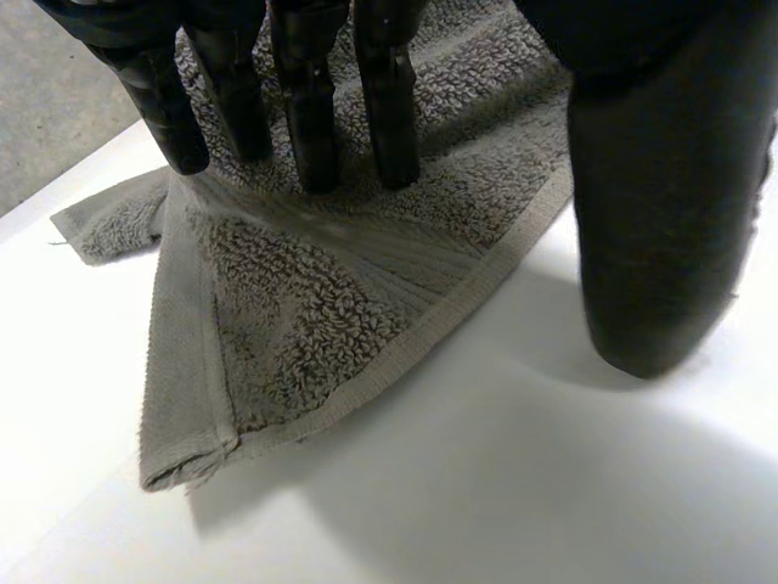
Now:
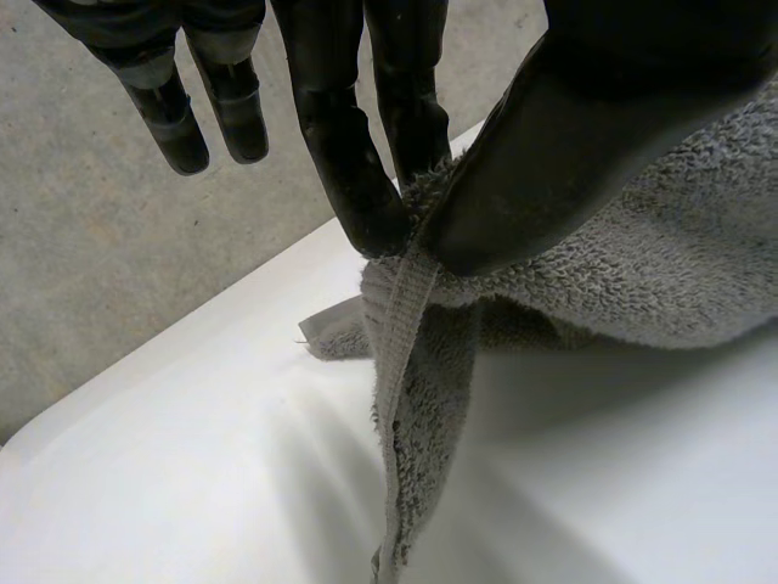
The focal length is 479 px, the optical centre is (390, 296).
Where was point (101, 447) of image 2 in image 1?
out of view
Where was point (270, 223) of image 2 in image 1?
[69, 114]
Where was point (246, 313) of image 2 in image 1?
[36, 226]
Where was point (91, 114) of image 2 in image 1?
out of view
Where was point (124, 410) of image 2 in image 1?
out of view
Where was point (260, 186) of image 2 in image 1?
[43, 63]
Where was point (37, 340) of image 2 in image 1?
out of view
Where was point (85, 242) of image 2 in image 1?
out of view
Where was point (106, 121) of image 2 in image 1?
out of view
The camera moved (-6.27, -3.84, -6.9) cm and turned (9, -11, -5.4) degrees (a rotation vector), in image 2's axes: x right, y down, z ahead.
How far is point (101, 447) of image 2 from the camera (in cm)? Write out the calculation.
In image 1: out of view, so can't triangulate
Estimated depth ≈ 45.3 cm
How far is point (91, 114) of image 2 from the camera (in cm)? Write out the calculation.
In image 1: out of view, so can't triangulate
Estimated depth ≈ 57.1 cm
